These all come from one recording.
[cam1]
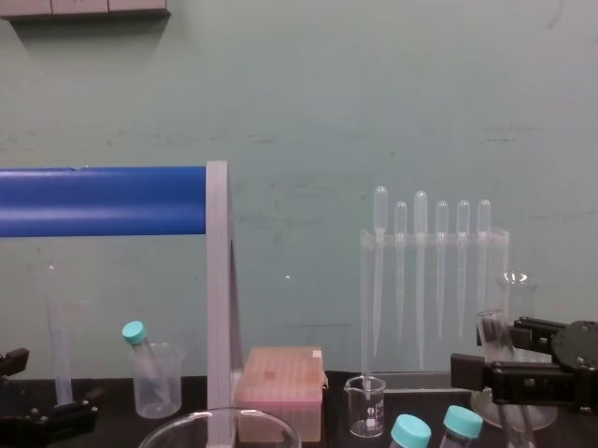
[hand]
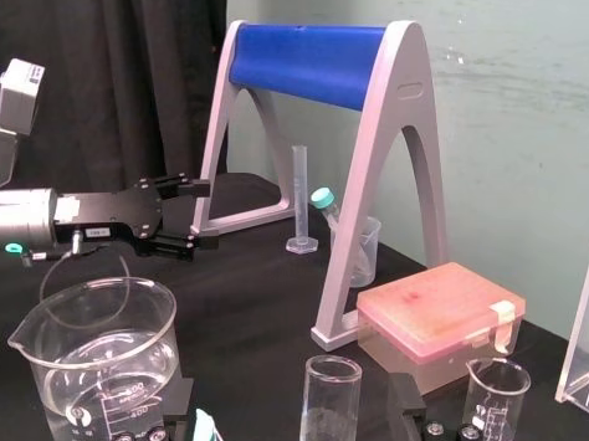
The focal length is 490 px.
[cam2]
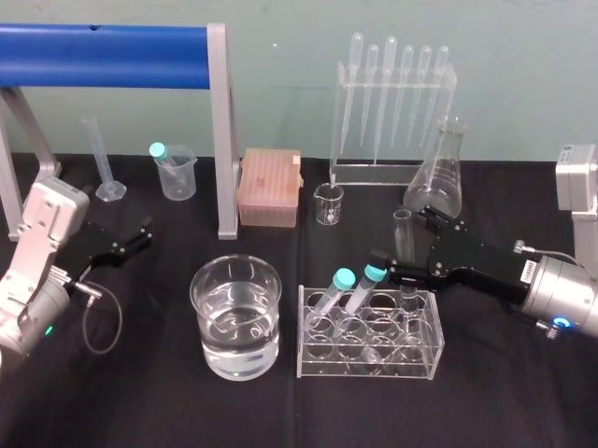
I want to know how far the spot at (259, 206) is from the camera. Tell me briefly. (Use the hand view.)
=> 76.7 centimetres from the camera.
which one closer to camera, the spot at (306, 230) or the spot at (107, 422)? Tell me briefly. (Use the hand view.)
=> The spot at (107, 422), by the look of it.
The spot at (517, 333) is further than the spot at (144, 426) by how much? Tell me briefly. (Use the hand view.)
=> 14.1 centimetres, approximately.
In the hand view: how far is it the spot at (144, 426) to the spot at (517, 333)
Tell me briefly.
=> About 31.5 centimetres, straight-line.
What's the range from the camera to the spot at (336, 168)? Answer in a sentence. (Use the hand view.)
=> I'd say 116.1 centimetres.
